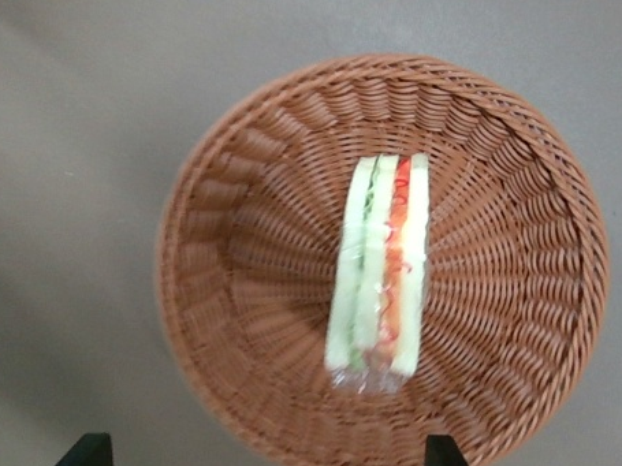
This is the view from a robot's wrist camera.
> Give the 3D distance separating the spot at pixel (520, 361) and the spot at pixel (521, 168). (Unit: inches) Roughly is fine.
About 5 in, straight-line.
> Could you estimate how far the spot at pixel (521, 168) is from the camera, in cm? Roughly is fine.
Close to 34 cm.
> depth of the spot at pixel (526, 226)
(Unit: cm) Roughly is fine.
That's 36 cm.
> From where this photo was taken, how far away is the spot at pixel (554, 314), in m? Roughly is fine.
Looks like 0.35 m.
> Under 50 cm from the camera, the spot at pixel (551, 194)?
Yes.
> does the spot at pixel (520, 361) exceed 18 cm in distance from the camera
Yes.
